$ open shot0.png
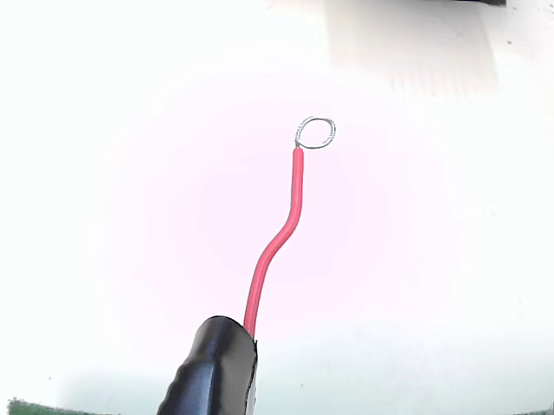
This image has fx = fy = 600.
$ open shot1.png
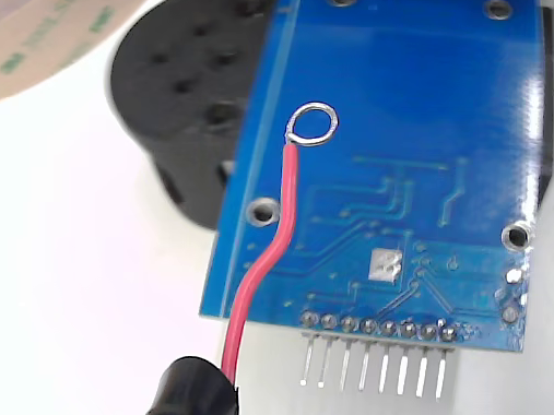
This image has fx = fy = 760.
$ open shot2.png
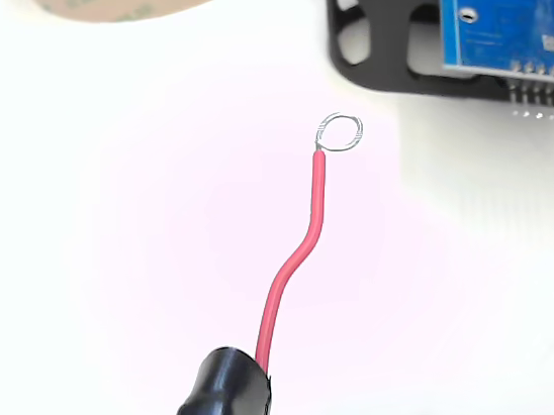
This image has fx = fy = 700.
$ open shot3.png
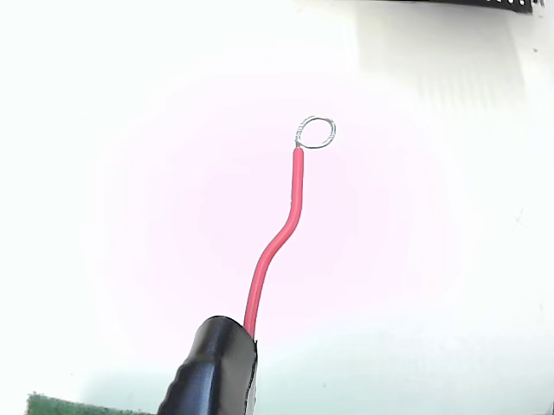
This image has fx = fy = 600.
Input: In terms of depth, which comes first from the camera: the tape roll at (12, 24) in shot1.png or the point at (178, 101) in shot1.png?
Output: The point at (178, 101) in shot1.png
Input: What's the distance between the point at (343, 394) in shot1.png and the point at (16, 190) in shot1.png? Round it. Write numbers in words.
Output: Seventeen centimetres
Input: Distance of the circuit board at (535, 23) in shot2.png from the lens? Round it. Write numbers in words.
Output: Twenty-seven centimetres
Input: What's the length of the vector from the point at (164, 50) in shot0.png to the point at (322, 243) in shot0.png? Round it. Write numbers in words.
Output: Fourteen centimetres
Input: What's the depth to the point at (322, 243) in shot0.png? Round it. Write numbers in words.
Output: Twenty-five centimetres
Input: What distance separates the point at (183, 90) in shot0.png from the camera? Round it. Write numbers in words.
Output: Twenty-nine centimetres
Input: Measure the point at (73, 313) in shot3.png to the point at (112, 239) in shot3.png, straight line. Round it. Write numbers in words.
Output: Four centimetres
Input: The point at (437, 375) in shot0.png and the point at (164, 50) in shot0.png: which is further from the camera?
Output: The point at (164, 50) in shot0.png
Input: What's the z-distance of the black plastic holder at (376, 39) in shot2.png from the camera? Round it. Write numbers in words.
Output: Thirty-three centimetres
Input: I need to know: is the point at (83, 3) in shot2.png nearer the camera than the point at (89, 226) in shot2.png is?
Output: Nope
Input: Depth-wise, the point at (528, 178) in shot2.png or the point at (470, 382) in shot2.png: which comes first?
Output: The point at (470, 382) in shot2.png
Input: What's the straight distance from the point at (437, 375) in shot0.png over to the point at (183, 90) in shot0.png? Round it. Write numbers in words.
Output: Eighteen centimetres
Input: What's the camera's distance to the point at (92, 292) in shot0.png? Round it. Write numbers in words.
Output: Twenty-five centimetres
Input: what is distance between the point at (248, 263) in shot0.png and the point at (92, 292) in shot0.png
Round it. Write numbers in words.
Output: Seven centimetres
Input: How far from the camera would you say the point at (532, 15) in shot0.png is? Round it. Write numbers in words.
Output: Thirty-one centimetres
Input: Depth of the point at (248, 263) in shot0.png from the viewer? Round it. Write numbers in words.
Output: Twenty-five centimetres
